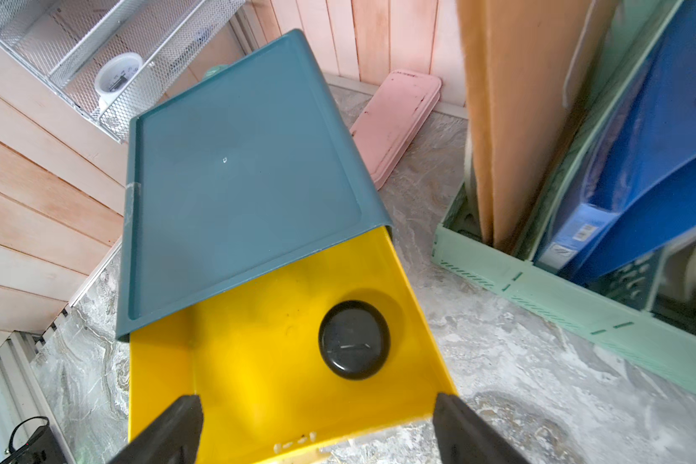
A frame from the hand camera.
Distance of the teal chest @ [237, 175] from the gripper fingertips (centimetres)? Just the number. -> 16
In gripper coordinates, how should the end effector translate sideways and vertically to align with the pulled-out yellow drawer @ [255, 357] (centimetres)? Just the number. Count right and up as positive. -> [-5, -8]
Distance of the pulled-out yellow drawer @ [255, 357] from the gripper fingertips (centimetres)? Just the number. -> 13
